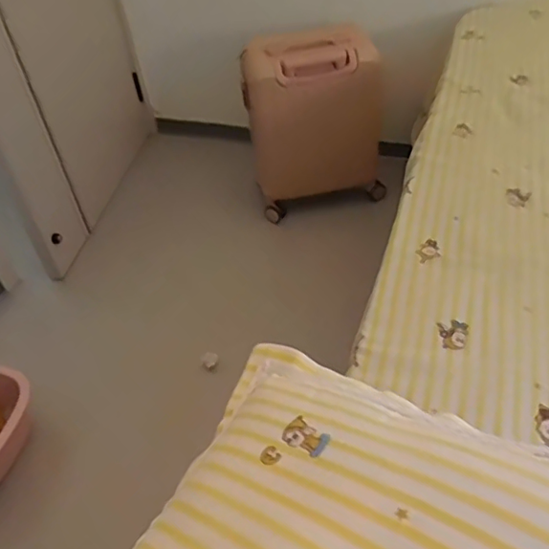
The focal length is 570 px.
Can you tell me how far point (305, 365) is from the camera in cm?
58.3

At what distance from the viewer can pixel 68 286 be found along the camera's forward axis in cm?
154.9

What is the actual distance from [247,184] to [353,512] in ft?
4.703

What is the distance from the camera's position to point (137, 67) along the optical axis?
1.964 m

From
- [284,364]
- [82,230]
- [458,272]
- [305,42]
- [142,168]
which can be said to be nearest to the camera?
[284,364]

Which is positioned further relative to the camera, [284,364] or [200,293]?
[200,293]

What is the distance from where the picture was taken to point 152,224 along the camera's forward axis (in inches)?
67.27

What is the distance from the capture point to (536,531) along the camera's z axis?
0.340m

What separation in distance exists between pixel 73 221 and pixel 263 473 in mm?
1335

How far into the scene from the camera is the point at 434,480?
1.237ft

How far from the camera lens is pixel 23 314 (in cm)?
152.5

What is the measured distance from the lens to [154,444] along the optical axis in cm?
135.8

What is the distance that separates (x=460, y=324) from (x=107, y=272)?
3.700ft

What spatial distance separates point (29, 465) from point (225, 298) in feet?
1.909

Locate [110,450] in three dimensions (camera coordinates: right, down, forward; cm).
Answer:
(-38.5, 41.4, 134.1)

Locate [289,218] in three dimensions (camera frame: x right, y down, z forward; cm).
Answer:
(4.4, -16.5, 169.0)

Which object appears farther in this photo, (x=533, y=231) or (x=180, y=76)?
(x=180, y=76)

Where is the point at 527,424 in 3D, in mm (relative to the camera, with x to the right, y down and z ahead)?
(275, 163, 623)

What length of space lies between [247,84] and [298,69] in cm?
13.9

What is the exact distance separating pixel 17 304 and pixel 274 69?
912 mm

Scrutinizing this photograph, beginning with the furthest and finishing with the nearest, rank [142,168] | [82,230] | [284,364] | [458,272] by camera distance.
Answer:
[142,168] → [82,230] → [458,272] → [284,364]

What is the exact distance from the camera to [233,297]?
1467 mm

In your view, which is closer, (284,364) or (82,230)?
(284,364)
